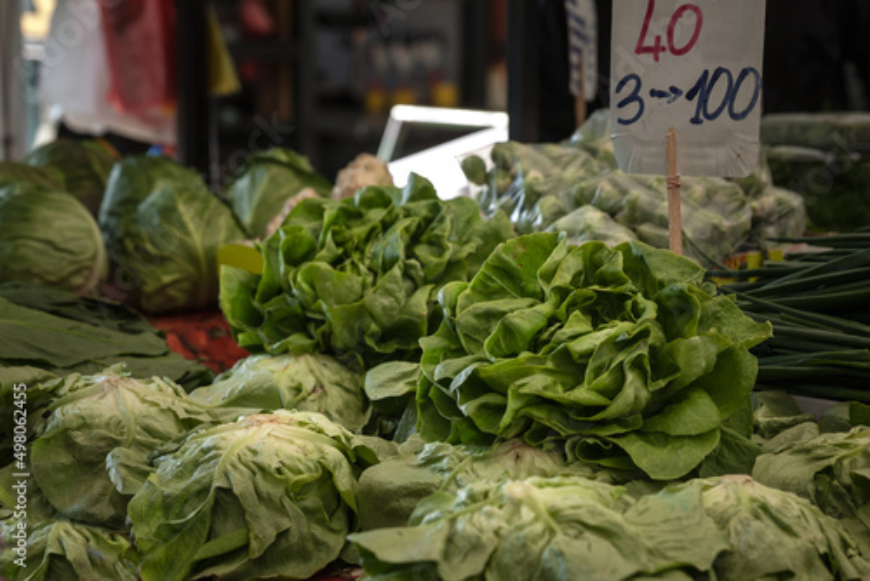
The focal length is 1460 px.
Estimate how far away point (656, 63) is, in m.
1.292
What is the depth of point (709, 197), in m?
1.527
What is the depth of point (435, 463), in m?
1.151
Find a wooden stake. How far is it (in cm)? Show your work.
Position in the image: (674, 195)
Opposite edges: (672, 127), (675, 253)
Size in the image = √((675 − 672)² + (253 − 127)²) = 126 px
Real size ≈ 11.0 cm
Distance from the camera = focal length × real size ÷ size in the image = 1460 × 11.0 ÷ 126 = 127.5 cm
